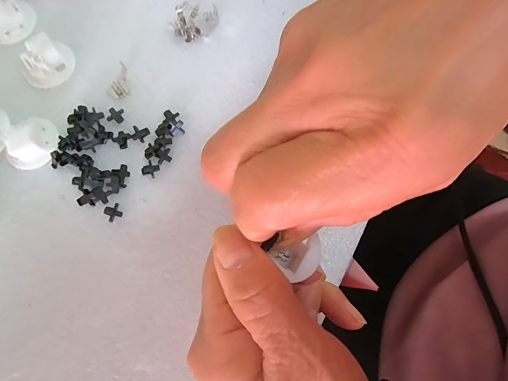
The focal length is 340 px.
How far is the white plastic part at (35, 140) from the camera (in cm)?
19.7
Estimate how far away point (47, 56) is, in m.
0.201
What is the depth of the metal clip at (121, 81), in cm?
21.0
